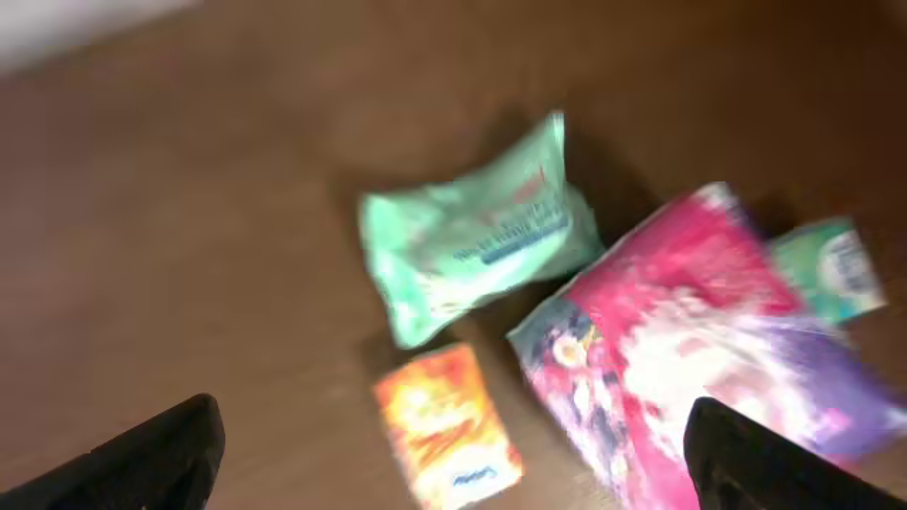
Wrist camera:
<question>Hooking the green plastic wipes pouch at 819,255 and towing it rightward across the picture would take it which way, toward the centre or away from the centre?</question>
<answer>away from the centre</answer>
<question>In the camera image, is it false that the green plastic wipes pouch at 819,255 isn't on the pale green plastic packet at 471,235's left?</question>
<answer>no</answer>
